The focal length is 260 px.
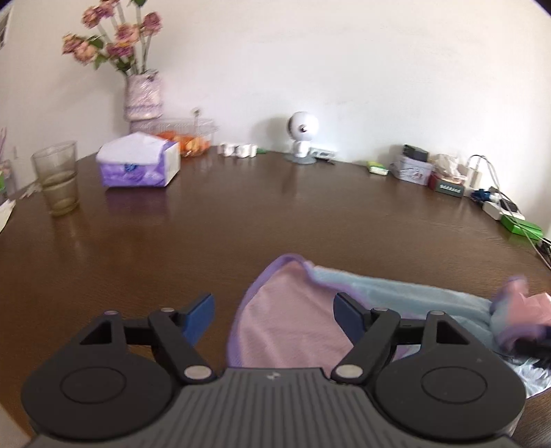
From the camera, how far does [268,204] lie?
16.46 inches

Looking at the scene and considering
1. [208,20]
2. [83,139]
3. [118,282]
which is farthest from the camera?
[83,139]

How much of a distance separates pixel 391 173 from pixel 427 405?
739 millimetres

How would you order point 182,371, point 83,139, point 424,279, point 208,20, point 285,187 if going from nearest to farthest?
point 182,371
point 424,279
point 285,187
point 208,20
point 83,139

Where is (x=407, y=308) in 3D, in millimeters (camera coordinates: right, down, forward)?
(130, 82, 221)

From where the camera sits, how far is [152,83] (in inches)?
25.28

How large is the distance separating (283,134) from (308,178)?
0.255 m

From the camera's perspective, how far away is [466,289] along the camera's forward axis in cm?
25.8

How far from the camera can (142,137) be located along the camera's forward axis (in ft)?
1.328

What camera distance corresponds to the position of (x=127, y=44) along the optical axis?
49.7 cm

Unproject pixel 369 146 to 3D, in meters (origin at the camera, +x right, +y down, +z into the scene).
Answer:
(0.277, -0.232, 0.710)

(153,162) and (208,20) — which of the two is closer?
(153,162)

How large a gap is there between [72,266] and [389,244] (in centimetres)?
41.5

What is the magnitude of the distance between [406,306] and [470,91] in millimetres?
763

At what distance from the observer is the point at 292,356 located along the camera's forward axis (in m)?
0.176

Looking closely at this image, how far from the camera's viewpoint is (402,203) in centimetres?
48.9

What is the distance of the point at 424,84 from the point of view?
23.13 inches

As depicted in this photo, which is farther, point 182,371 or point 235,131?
point 235,131

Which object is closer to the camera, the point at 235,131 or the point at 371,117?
the point at 371,117

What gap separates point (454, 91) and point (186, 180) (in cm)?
79.4

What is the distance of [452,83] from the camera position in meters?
0.559

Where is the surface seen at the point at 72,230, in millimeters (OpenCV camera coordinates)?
(-298, 7, 295)

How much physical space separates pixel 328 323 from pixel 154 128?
734mm
